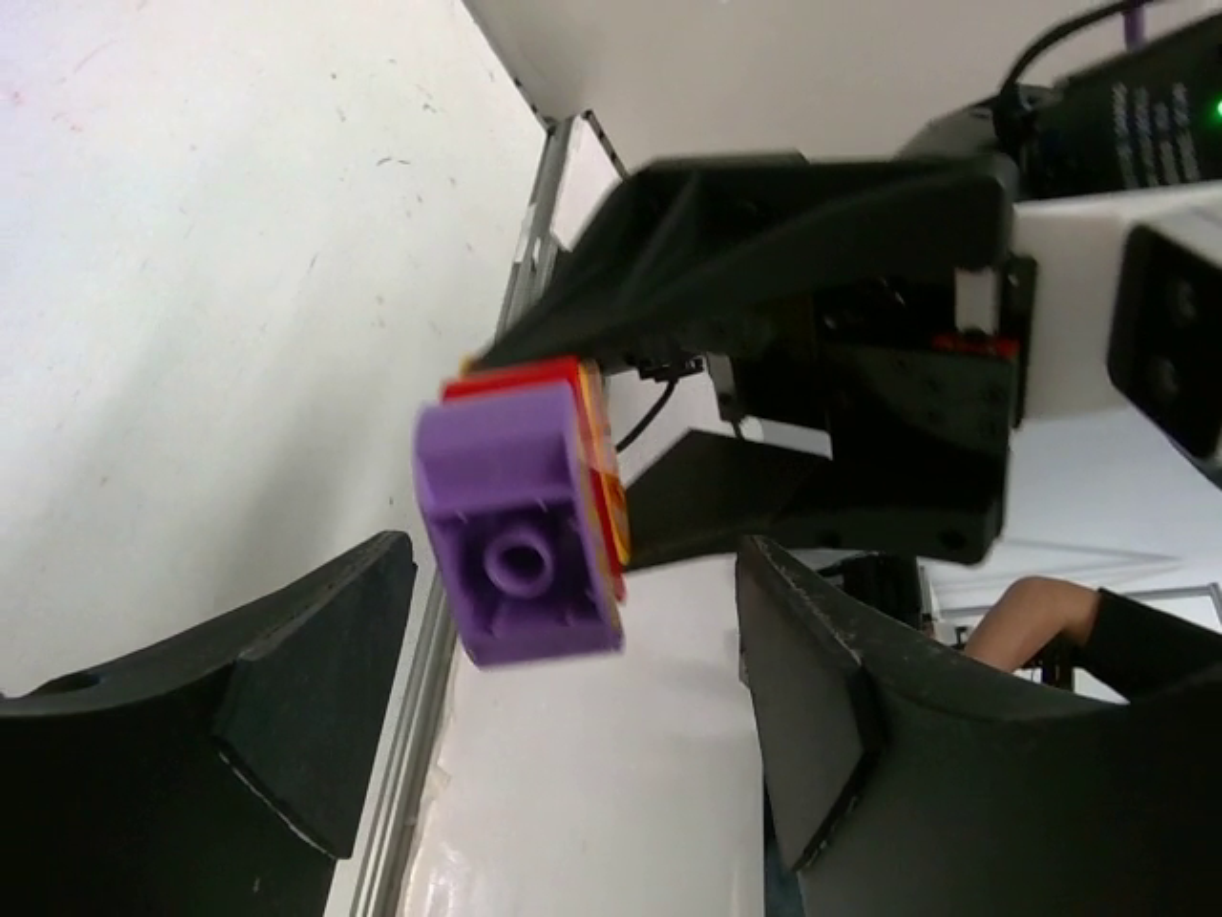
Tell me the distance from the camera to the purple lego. around 6.0 inches
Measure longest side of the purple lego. around 2.2 inches
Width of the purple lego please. around 1.3 inches
